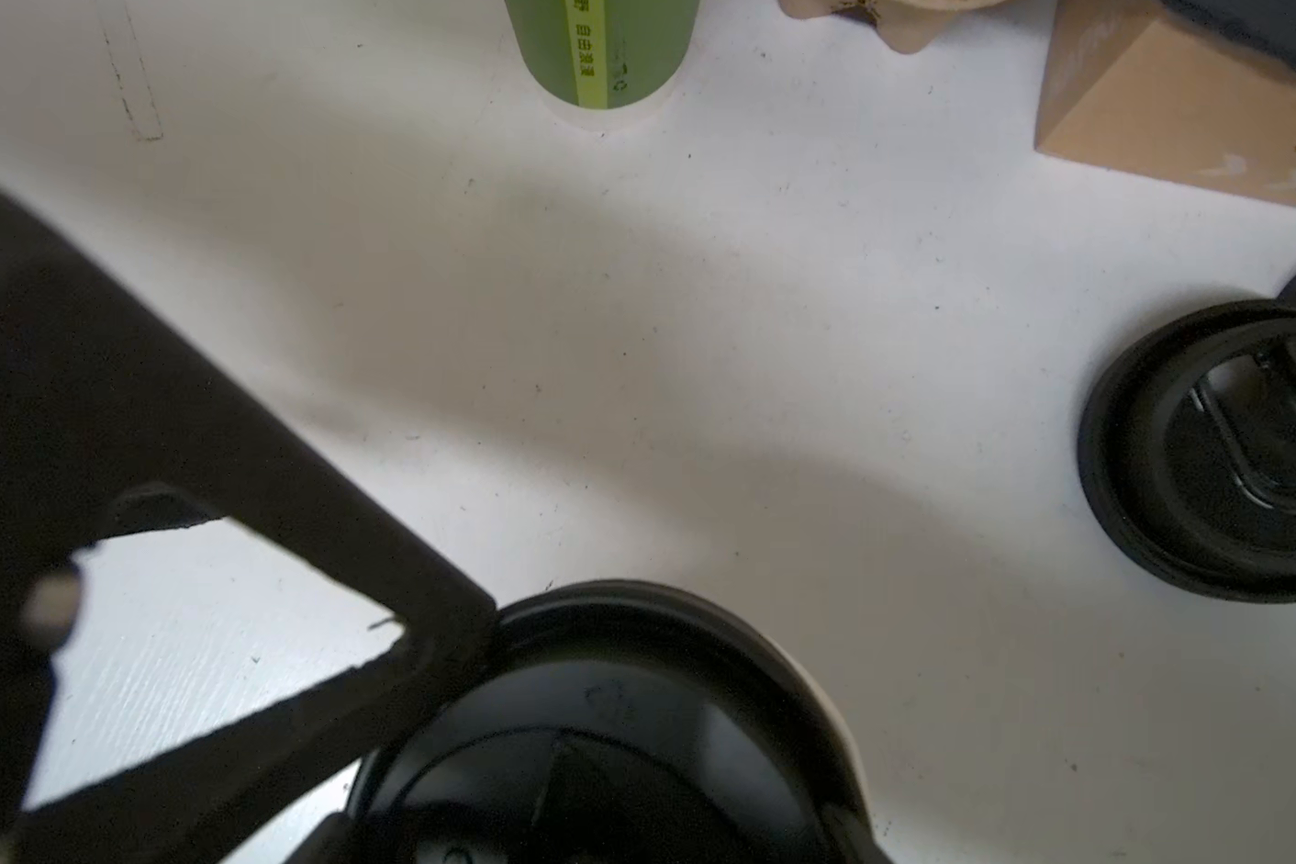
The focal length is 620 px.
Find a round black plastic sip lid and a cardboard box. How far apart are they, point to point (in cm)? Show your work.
Round black plastic sip lid: at (1265, 423), depth ≈ 18.5 cm
Cardboard box: at (1161, 102), depth ≈ 19.6 cm
Difference across the image ≈ 10.0 cm
Depth difference = 19.6 - 18.5 = 1.1 cm
Distance = √(difference across the image² + depth difference²) = √(10.0² + 1.1²) = 10.1 cm
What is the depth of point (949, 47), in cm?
23.8
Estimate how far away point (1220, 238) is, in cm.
22.1
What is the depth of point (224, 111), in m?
0.25
